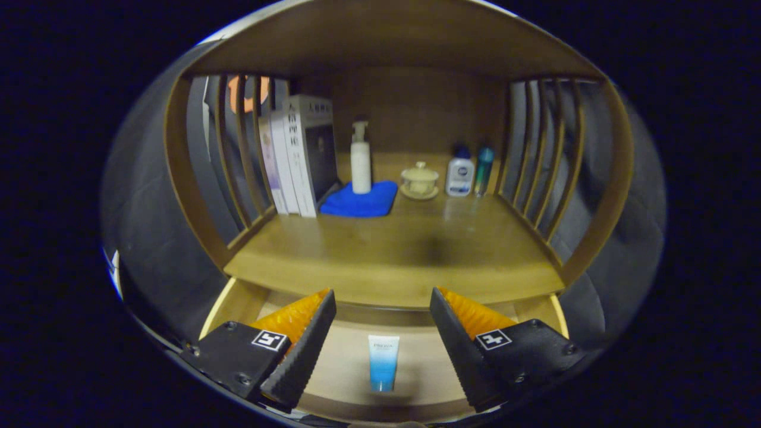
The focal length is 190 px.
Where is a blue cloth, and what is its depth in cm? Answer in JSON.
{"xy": [359, 201], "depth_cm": 38.7}
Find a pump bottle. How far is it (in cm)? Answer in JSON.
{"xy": [360, 157], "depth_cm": 40.2}
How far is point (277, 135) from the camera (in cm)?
27.0
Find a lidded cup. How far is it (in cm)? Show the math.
Position in the image: (419, 180)
Opposite edges: (401, 180), (436, 181)
Size in the image = sqrt((436 - 401)**2 + (181 - 180)**2) = 35 px
Actual size ~ 7.7 cm
Depth = focal length * actual size / size in the image = 190 * 7.7 / 35 = 41.8 cm
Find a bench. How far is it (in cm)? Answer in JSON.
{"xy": [392, 262], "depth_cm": 25.1}
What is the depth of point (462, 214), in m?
0.366
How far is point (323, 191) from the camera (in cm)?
39.4
